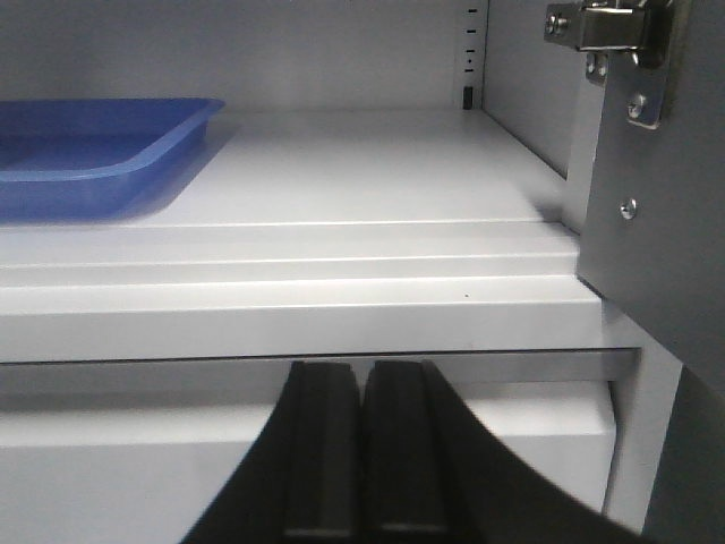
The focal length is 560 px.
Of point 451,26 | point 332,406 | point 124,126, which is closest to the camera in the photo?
point 332,406

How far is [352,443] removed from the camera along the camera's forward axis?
8.4cm

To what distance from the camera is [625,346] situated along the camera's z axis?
23.7 centimetres

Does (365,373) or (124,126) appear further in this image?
(124,126)

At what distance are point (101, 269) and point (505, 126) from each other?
37.6 centimetres

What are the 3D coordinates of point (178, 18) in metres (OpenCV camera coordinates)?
(-0.191, -0.245, 0.590)

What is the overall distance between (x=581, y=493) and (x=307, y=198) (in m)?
0.215

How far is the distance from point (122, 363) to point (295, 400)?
0.173 metres

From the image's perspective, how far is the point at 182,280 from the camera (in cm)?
25.5

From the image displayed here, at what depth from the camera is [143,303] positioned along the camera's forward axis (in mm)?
233

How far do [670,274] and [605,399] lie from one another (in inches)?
3.79

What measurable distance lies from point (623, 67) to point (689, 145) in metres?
0.045

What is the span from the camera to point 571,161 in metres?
0.283

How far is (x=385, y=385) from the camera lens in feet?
0.326

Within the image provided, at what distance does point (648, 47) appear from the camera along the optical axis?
0.186 metres

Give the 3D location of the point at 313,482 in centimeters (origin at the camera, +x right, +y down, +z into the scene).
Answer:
(-0.7, 3.1, 7.6)

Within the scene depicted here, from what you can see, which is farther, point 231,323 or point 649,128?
point 231,323

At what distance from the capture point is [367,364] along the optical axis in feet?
0.790

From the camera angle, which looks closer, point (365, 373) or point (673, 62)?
point (673, 62)

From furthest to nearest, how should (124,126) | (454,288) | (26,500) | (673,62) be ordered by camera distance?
(124,126) → (26,500) → (454,288) → (673,62)

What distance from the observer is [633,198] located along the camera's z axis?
0.202 m

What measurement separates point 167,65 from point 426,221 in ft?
1.431

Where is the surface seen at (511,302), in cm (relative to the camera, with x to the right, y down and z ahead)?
(6.0, 2.0, 22.6)
